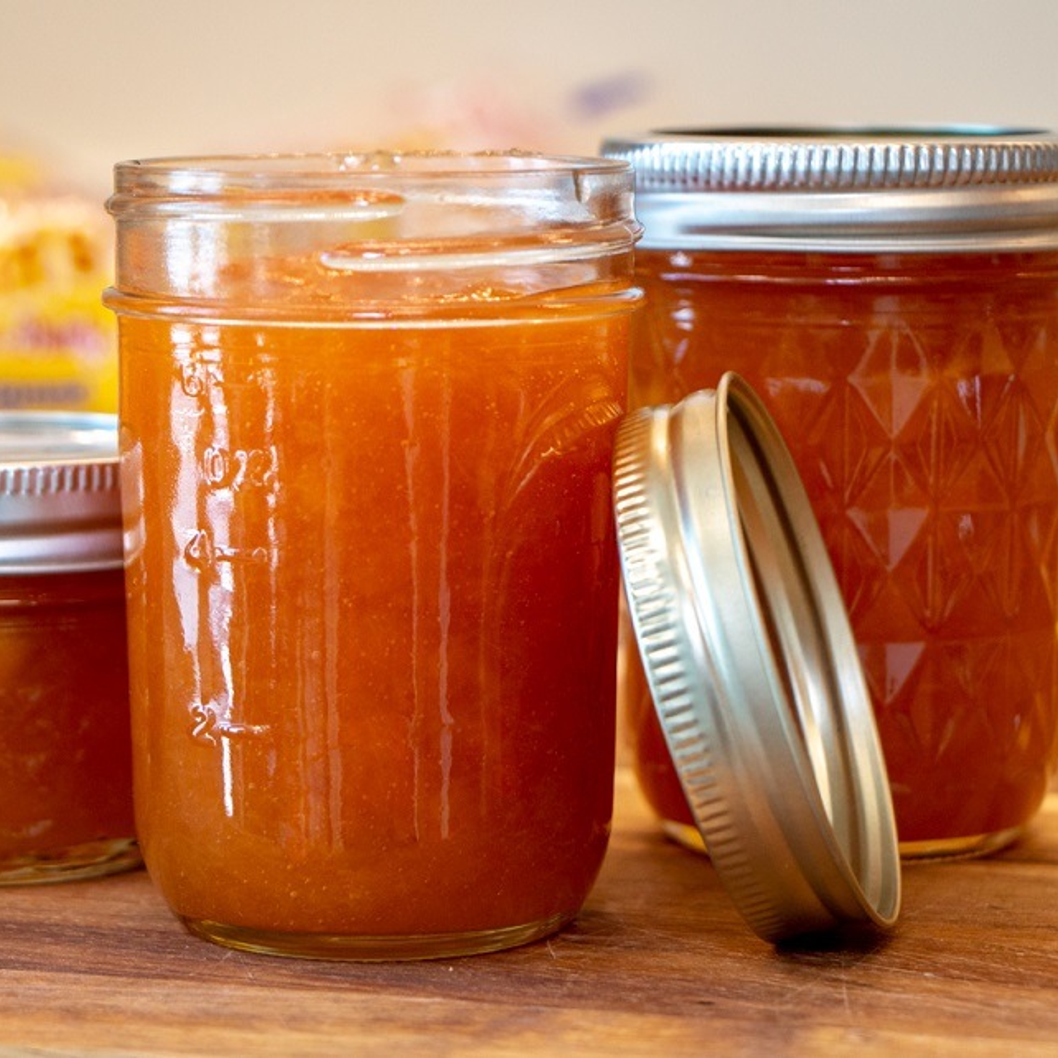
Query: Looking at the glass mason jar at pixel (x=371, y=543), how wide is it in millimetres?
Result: roughly 63 mm
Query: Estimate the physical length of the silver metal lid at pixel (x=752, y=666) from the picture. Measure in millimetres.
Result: roughly 68 mm
